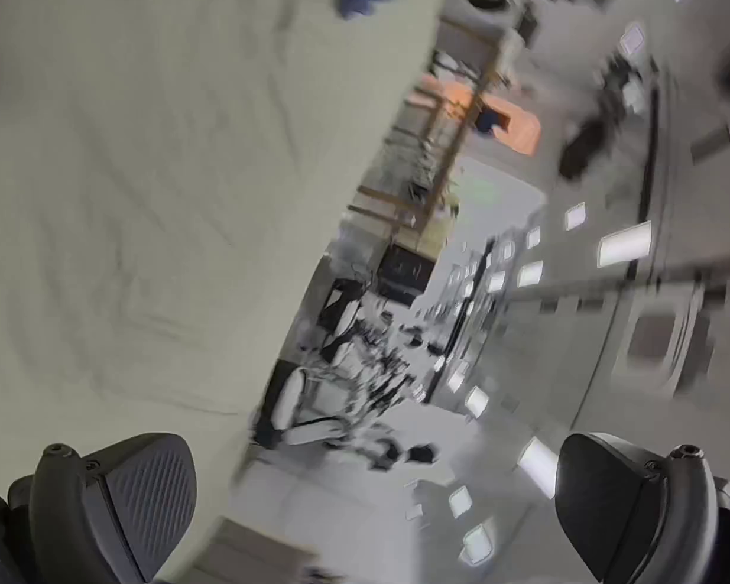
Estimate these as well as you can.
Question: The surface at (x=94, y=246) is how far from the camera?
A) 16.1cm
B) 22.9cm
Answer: B)

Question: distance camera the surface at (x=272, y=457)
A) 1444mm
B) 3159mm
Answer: B)

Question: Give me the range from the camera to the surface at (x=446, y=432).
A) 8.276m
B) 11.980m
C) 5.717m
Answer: C)

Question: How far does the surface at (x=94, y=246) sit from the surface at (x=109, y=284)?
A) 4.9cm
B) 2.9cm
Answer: A)

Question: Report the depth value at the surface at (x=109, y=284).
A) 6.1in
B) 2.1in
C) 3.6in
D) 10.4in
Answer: D)

